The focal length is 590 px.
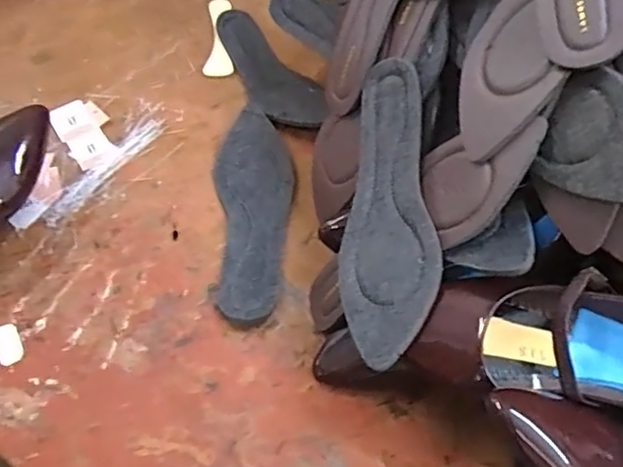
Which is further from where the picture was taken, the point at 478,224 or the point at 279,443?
the point at 279,443

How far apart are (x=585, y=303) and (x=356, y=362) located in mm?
195

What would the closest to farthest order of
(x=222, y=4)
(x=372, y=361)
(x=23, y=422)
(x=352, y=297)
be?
(x=372, y=361) < (x=352, y=297) < (x=23, y=422) < (x=222, y=4)

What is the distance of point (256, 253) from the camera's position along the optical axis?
585mm

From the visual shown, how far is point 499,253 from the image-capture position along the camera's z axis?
42.2 cm

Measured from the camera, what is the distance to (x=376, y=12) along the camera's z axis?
1.672 feet

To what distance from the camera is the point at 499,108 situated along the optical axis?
0.434 metres

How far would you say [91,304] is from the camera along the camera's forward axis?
1.837 ft

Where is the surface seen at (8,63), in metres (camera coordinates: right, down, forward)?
(-0.395, -0.222, 0.766)

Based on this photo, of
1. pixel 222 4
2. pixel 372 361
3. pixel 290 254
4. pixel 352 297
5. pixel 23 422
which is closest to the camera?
pixel 372 361

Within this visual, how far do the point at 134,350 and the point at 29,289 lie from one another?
130 mm

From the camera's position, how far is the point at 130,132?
26.57 inches

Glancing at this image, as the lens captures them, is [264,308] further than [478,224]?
Yes

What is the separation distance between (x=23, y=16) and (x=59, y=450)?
60.9 cm

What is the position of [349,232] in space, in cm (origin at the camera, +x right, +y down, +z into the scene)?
(3.2, -0.1, 49.4)

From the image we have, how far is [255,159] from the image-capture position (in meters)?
0.644

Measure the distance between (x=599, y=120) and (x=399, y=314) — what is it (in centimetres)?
18.8

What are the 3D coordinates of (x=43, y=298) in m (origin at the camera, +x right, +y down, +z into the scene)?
(-0.257, 0.063, 0.564)

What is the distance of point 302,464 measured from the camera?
0.480m

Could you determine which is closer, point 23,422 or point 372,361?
point 372,361

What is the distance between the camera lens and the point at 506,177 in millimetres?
417

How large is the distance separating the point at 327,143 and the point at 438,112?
113mm

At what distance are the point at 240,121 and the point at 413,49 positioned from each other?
0.812 feet
